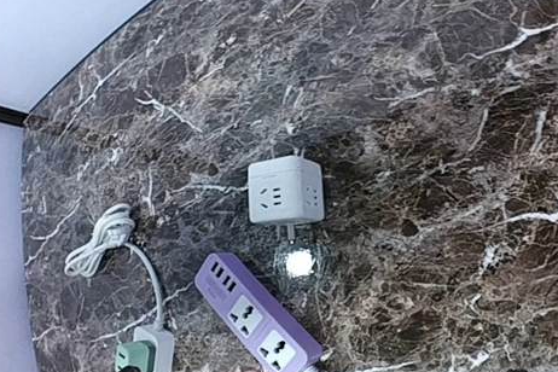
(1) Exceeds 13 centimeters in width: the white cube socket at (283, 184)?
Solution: no
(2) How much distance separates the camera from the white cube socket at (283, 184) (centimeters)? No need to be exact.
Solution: approximately 37 centimeters
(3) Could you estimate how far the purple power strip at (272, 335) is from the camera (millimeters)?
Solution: approximately 387 millimeters
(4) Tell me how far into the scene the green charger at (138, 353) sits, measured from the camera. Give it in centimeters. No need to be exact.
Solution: approximately 43 centimeters
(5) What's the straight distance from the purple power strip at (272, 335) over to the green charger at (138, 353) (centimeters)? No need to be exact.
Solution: approximately 18 centimeters
